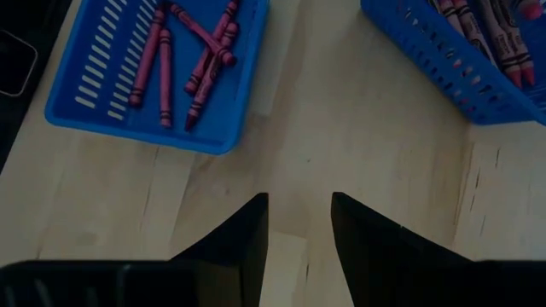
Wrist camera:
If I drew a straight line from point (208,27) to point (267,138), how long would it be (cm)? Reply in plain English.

The distance is about 10.2 cm.

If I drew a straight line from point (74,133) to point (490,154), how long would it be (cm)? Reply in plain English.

The distance is about 30.6 cm.

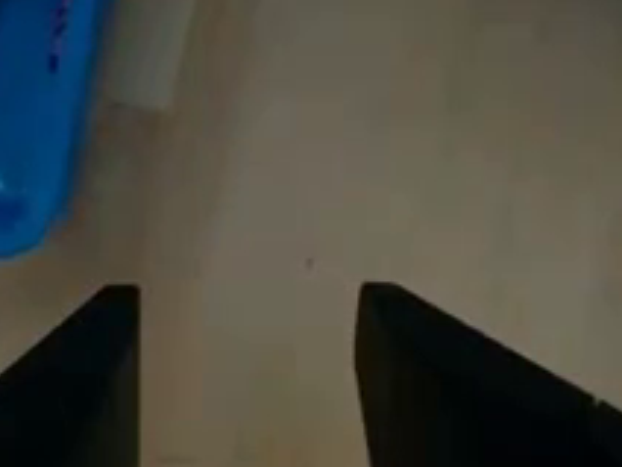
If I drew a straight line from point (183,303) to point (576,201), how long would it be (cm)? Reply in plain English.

The distance is about 8.4 cm.

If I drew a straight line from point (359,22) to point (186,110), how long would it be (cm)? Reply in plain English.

The distance is about 4.3 cm.

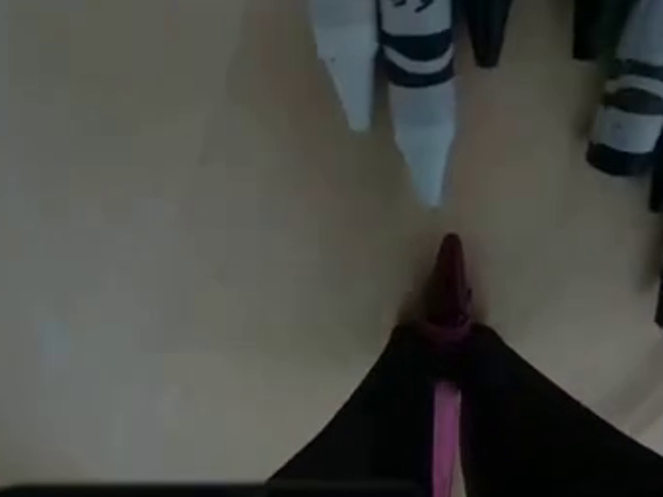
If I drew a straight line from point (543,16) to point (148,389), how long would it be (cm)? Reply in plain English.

The distance is about 9.1 cm.

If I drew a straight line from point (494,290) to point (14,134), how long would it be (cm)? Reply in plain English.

The distance is about 7.5 cm.

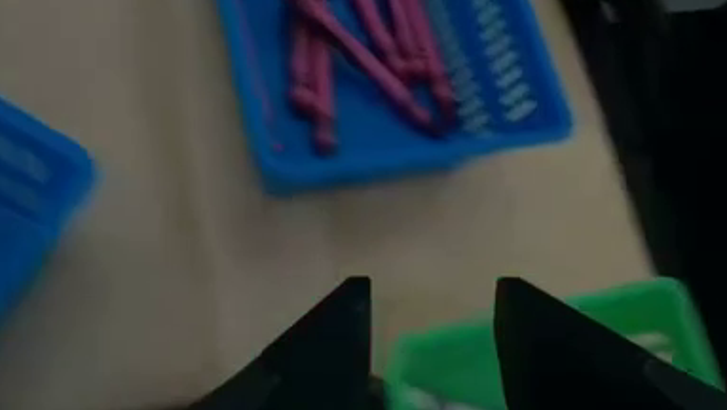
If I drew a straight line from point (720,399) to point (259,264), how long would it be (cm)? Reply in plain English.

The distance is about 17.7 cm.

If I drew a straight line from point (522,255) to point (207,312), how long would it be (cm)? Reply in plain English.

The distance is about 13.1 cm.

